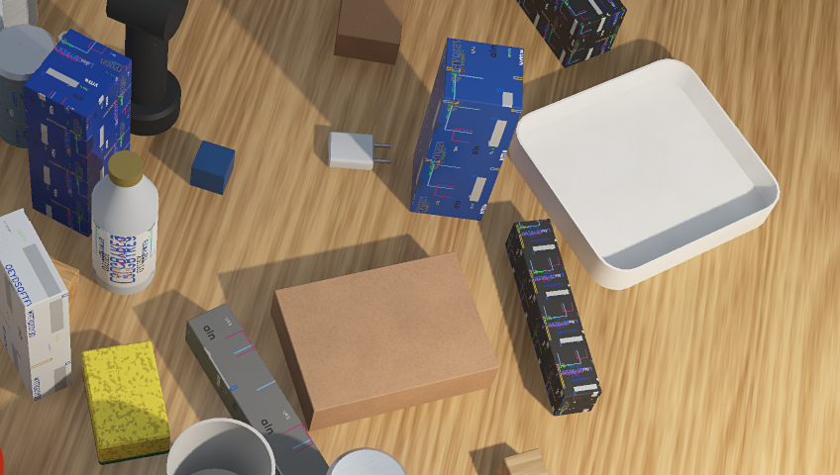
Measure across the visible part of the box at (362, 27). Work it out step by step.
True size ≈ 6.5 cm
Opposite edges: (338, 24), (400, 32)
Size in the image = √((400 − 338)² + (32 − 24)²) = 63 px
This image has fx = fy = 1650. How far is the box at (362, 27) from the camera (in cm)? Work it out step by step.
Distance from the camera = focal length × true size / size in the image = 1650 × 6.5 / 63 = 170.2 cm
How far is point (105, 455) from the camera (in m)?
1.456
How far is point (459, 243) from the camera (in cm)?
165.2
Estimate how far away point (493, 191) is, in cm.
169.1
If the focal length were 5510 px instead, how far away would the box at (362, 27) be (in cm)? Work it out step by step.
Distance from the camera = focal length × true size / size in the image = 5510 × 6.5 / 63 = 568.5 cm
